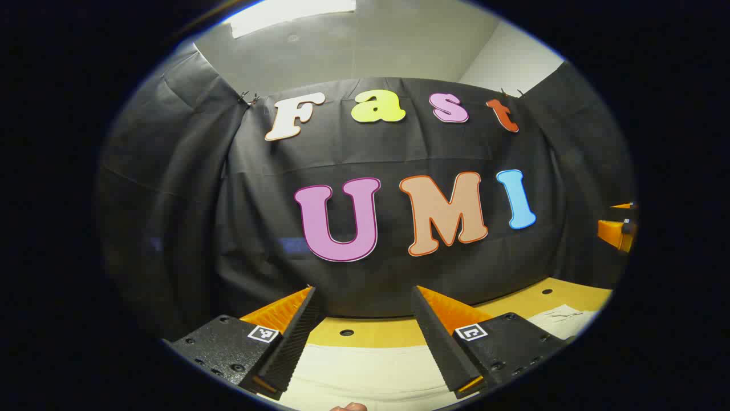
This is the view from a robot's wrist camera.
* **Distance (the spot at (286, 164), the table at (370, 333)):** 77.9 cm.
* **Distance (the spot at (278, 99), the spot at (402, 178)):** 79.8 cm.
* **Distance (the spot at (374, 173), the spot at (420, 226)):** 26.1 cm.
